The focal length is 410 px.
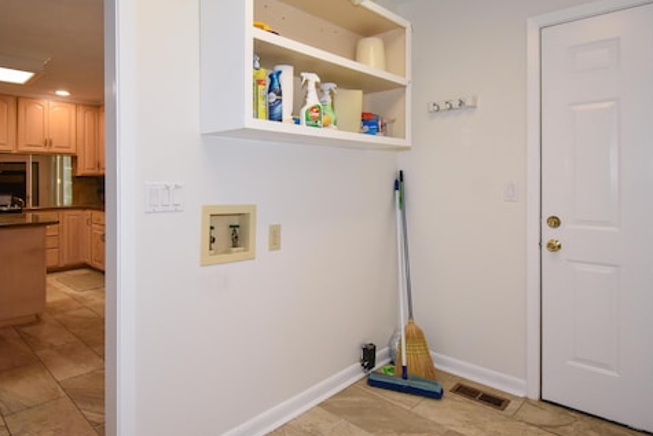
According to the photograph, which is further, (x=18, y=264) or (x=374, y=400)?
(x=18, y=264)

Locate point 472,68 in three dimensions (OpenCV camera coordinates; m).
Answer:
(0.86, -0.90, 2.55)

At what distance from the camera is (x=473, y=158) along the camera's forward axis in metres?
2.59

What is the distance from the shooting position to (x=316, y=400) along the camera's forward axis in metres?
2.33

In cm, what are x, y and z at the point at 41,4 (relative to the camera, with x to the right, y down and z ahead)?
(-179, -134, 238)

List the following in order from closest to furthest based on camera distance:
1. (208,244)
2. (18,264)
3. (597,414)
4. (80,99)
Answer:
(208,244), (597,414), (18,264), (80,99)

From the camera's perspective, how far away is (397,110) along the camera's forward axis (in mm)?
2494

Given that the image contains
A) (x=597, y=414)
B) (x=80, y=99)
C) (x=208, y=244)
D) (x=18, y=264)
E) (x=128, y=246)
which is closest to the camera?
(x=128, y=246)

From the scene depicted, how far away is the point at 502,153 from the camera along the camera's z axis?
249 cm

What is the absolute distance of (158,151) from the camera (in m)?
1.53

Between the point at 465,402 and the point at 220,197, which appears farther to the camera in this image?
the point at 465,402

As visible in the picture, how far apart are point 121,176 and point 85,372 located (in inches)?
75.9

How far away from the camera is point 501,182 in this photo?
2.51 meters

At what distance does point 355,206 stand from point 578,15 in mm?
1506

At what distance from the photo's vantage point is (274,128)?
1600 mm

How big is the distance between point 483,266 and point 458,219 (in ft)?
1.02

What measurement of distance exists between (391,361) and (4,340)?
301 centimetres

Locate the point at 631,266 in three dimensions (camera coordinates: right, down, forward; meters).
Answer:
(1.47, 0.23, 2.19)

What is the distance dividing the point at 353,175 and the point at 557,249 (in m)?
1.15

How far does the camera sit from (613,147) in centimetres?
219

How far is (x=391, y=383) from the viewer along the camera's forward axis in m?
2.49

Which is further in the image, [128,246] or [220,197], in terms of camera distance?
[220,197]

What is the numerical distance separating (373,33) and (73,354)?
10.0ft
